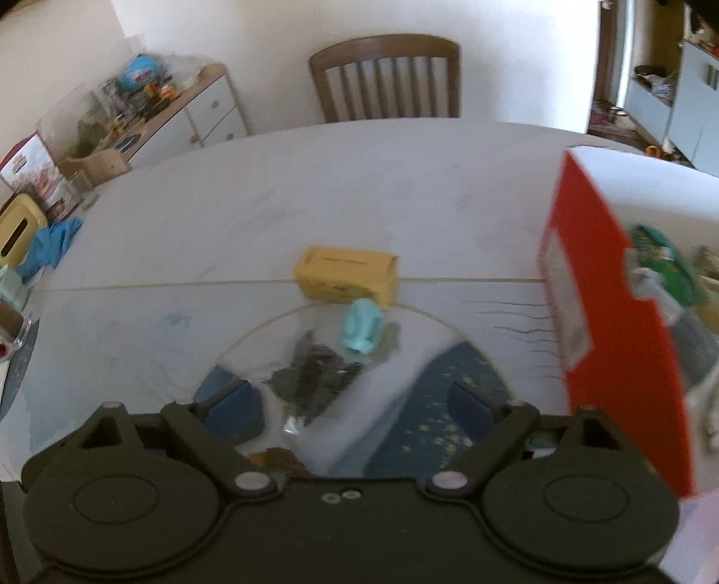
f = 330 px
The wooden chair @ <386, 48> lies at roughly 780 millimeters from the camera.
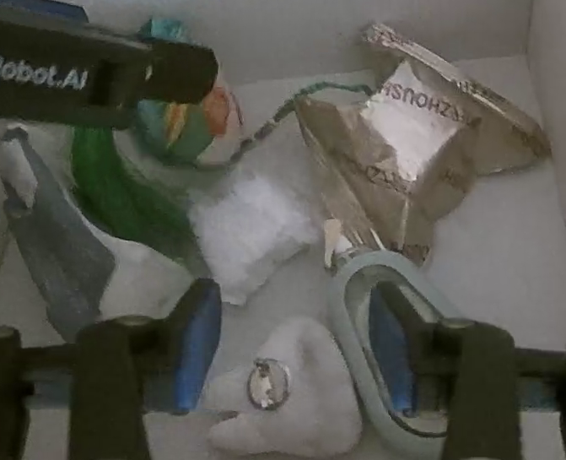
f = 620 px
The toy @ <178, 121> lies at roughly 253 millimeters from the camera.
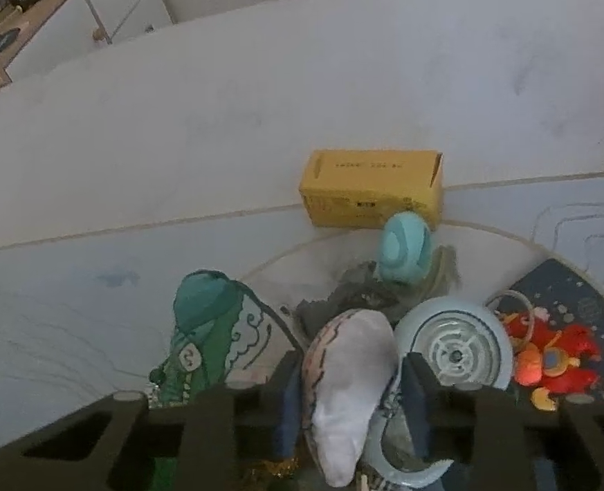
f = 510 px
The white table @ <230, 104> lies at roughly 403 millimeters from the camera.
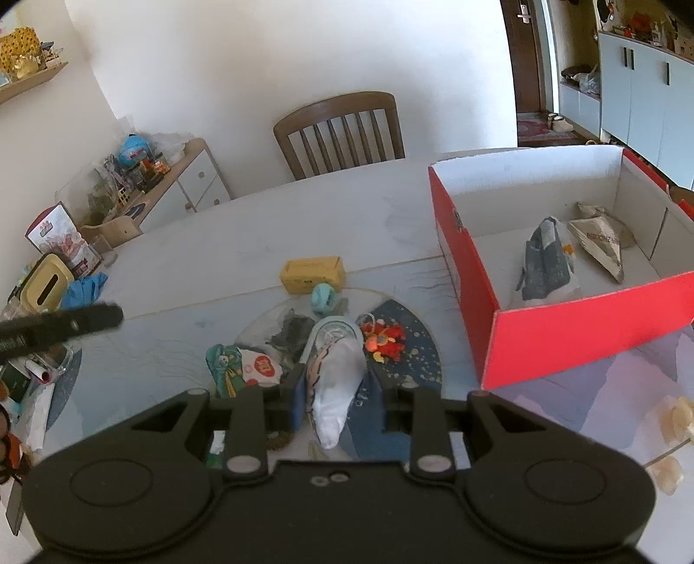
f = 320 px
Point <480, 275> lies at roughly 201 millimeters from the camera.
